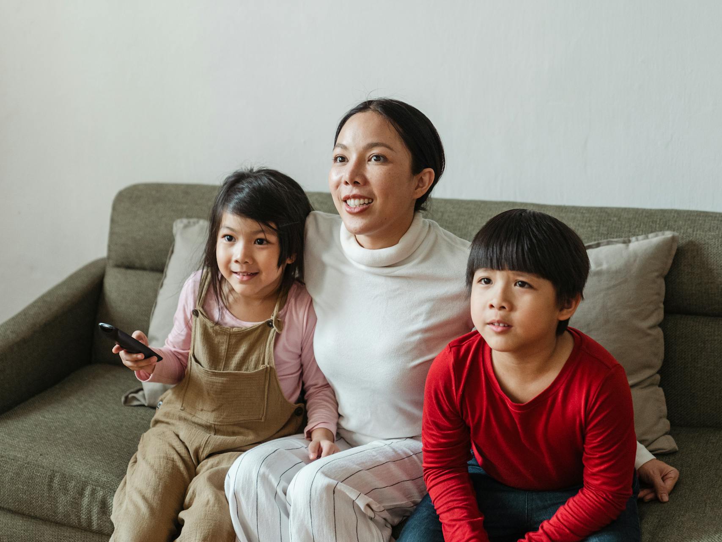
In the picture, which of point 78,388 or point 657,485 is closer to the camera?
point 657,485

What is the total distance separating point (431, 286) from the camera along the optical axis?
1.38 m

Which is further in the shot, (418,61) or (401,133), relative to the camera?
(418,61)

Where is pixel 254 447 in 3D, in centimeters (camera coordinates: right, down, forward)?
(-22, 37, 141)

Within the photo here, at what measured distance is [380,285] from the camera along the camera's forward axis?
142cm

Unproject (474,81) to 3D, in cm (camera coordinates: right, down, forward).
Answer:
(32, -53, 190)

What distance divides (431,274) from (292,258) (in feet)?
1.09

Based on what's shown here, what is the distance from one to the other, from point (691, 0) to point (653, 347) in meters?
0.88

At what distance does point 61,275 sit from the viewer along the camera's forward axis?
259 cm

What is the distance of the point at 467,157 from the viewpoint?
76.7 inches

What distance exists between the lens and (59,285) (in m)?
2.07

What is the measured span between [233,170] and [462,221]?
2.90 feet

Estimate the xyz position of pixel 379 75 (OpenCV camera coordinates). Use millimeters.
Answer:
(54, -574, 1996)

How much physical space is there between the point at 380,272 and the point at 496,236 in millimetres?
349

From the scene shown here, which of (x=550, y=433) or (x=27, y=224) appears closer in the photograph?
(x=550, y=433)

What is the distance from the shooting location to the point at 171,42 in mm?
2251

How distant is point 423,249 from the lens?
141cm

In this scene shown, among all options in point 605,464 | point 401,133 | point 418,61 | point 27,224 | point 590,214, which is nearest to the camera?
point 605,464

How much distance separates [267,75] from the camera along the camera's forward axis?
7.03 feet

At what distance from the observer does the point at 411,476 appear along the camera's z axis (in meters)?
1.34

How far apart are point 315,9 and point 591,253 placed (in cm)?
112

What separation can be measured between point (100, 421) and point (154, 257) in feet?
1.81

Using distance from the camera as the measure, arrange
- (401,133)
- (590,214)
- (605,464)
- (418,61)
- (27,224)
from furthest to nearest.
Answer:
(27,224) → (418,61) → (590,214) → (401,133) → (605,464)
